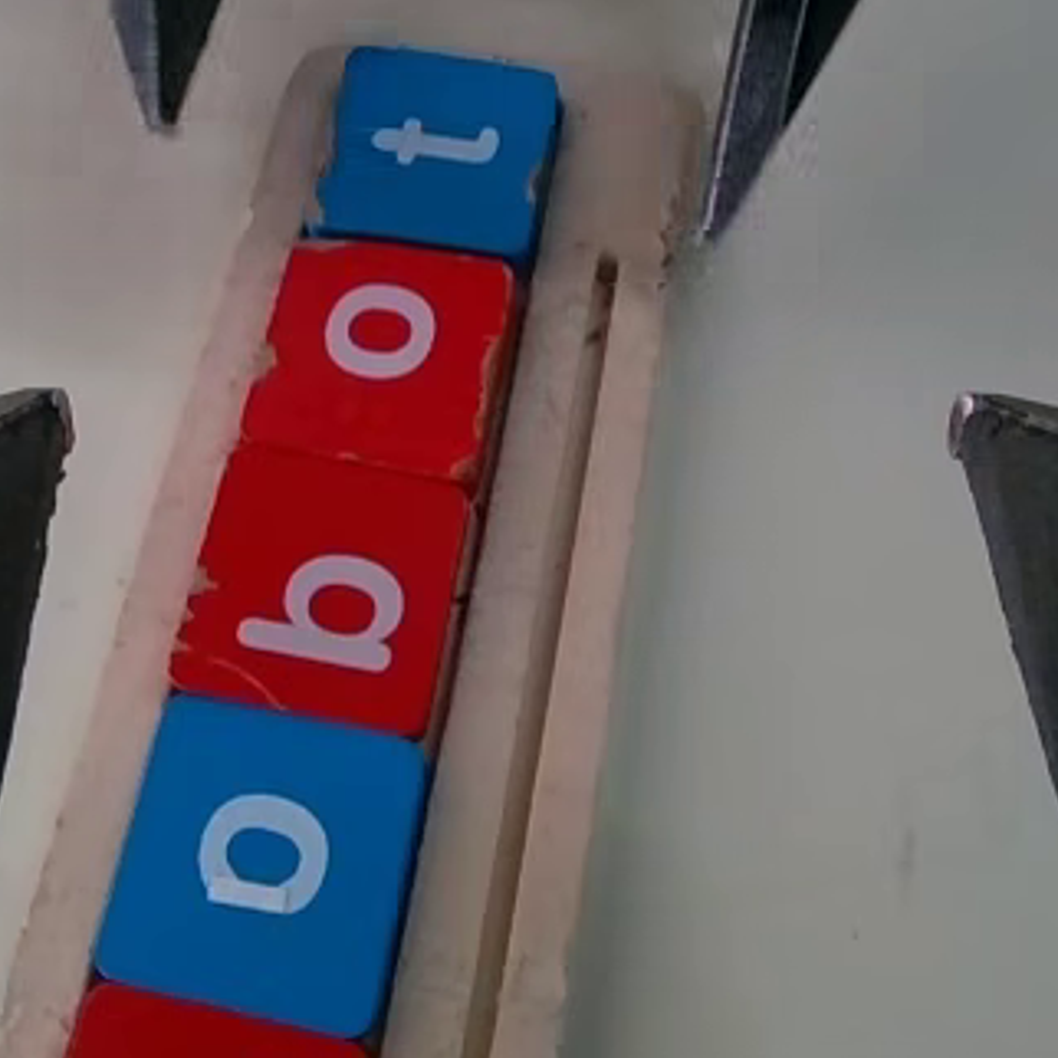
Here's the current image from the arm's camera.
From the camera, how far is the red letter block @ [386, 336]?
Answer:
~17.0 cm
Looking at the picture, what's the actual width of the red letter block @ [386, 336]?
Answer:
~3.1 cm
